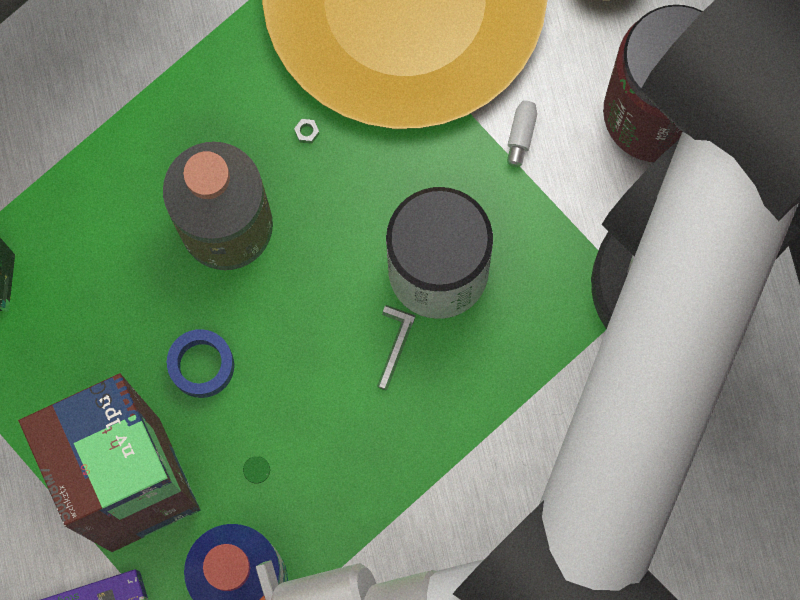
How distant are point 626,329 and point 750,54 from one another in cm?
16.0

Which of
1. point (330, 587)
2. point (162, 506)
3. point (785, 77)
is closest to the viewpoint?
point (785, 77)

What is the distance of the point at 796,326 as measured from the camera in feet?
5.194

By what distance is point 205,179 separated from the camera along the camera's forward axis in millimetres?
1451

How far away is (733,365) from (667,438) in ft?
1.548

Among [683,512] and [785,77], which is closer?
[785,77]

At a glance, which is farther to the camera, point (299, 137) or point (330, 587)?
point (299, 137)

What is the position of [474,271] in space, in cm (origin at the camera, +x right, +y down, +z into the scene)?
(5.1, -2.0, 148.2)

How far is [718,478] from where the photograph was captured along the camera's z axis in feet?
5.125

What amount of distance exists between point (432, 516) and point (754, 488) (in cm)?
23.4

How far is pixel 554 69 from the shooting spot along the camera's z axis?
1.623 m

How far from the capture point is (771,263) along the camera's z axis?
3.612 ft

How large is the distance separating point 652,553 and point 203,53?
0.633 metres

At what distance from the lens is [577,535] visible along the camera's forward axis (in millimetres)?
1142

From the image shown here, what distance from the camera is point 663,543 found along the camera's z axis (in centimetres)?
155.4

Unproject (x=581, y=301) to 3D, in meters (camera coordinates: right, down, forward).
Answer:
(0.134, 0.001, 1.588)

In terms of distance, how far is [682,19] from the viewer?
148.1 centimetres

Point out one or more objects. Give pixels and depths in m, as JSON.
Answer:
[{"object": "hex key", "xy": [397, 343], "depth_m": 1.576}]
